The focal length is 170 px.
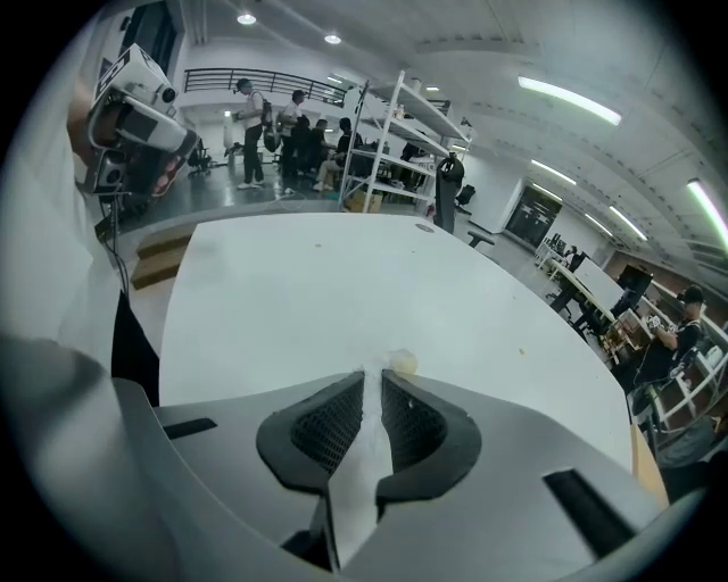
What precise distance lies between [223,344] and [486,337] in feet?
0.865

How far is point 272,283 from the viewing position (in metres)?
0.167

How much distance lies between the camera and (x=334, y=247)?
25.3 cm

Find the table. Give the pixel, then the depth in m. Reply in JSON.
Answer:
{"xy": [340, 284], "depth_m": 0.192}

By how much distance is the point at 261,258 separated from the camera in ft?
0.631

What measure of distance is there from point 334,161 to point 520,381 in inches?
124.46

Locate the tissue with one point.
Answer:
(367,438)

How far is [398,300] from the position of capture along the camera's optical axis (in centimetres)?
19.5

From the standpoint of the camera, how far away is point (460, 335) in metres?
0.174

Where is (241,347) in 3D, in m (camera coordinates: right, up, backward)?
(-0.100, -0.044, -0.110)

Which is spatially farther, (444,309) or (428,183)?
(428,183)

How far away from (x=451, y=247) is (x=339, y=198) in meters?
2.394

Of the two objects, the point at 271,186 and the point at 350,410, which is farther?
the point at 271,186

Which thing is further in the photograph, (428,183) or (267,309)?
(428,183)

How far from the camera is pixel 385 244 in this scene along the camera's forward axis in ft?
0.987

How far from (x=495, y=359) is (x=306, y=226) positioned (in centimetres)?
34.0

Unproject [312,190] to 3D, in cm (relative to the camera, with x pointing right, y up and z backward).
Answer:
(-99.2, 164.8, -250.4)

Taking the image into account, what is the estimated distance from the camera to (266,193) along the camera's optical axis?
201.3 centimetres

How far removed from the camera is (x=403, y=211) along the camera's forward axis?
303.1 centimetres
